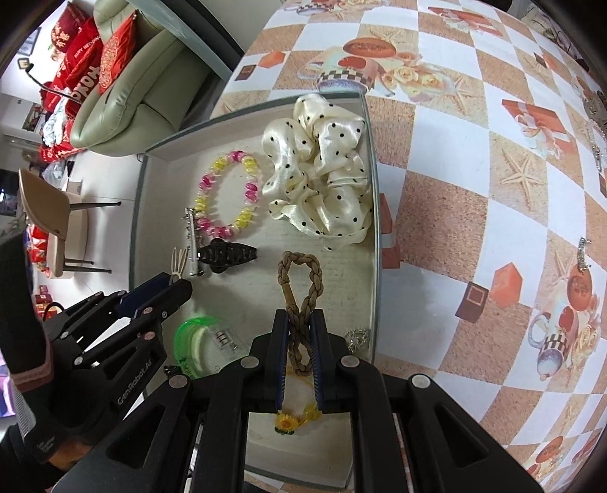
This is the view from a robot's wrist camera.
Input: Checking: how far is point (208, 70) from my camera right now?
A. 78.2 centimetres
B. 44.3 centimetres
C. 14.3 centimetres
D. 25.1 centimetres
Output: A. 78.2 centimetres
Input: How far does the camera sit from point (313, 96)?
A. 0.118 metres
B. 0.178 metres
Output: A. 0.118 metres
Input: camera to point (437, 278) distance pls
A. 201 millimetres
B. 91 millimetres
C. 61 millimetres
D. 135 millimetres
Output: D. 135 millimetres
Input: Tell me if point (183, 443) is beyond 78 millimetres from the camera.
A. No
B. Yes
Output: A. No
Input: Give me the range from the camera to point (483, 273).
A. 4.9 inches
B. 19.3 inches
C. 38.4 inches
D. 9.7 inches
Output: A. 4.9 inches
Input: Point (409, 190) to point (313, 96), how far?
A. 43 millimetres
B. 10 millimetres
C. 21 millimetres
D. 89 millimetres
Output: D. 89 millimetres
